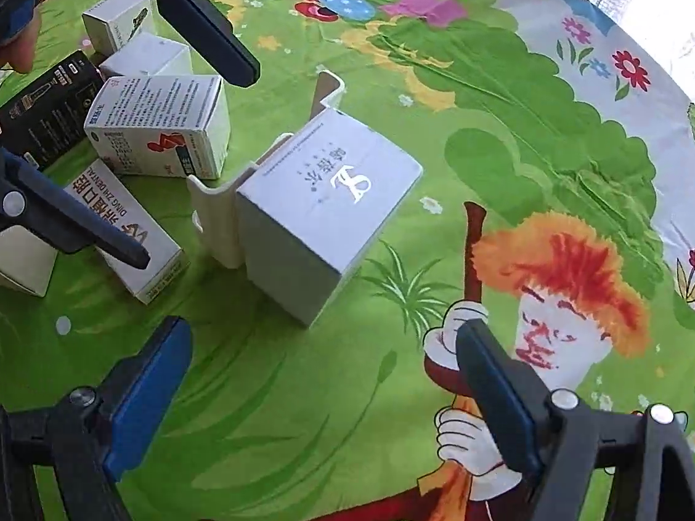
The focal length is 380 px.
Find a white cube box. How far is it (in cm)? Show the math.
Location: (317, 203)
Edges: (260, 166), (368, 248)
Apparent size = √((368 − 260)² + (248 − 166)²) = 136 px
True size ≈ 3.5 cm
Depth = focal length × true size ÷ apparent size = 380 × 3.5 ÷ 136 = 9.8 cm
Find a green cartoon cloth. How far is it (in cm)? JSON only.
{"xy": [324, 478], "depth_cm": 13.0}
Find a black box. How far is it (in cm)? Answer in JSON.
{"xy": [40, 122], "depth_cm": 16.8}
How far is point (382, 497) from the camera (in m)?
0.126
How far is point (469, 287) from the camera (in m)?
0.177
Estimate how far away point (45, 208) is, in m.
0.087
